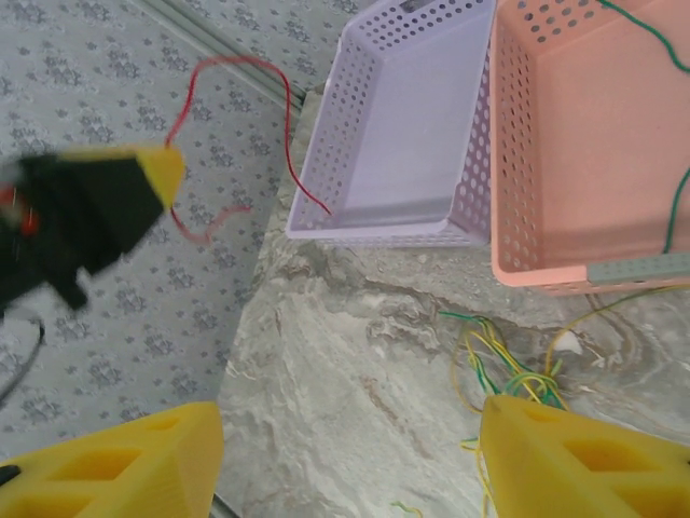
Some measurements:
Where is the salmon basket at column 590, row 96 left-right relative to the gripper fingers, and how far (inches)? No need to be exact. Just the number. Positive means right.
+9
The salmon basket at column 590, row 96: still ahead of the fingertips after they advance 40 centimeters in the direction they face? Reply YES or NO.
NO
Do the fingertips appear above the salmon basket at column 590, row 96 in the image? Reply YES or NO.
NO
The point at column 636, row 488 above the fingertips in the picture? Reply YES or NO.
NO
